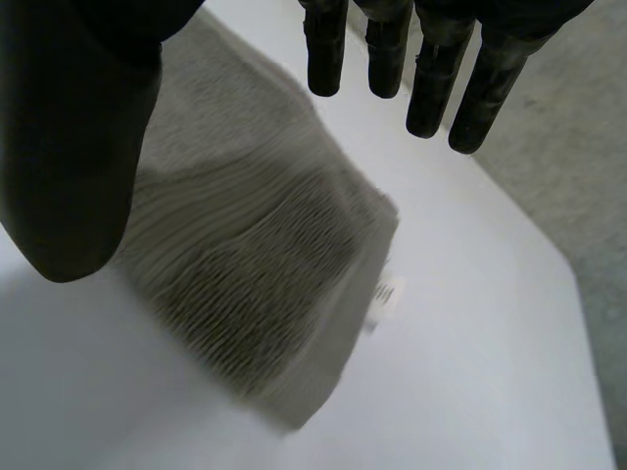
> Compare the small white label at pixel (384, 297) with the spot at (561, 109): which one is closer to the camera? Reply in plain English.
Looking at the small white label at pixel (384, 297) and the spot at (561, 109), the camera sits closer to the small white label at pixel (384, 297).
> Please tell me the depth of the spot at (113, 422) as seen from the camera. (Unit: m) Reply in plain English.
Along the camera's viewing axis, the spot at (113, 422) is 0.127 m out.
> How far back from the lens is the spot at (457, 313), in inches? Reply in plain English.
The depth of the spot at (457, 313) is 11.6 in.
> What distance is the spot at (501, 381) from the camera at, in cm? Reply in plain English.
Measured from the camera, the spot at (501, 381) is 28.3 cm away.
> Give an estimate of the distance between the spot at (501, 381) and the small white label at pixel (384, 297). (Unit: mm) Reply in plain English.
The actual distance between the spot at (501, 381) and the small white label at pixel (384, 297) is close to 121 mm.
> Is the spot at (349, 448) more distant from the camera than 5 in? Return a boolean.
true
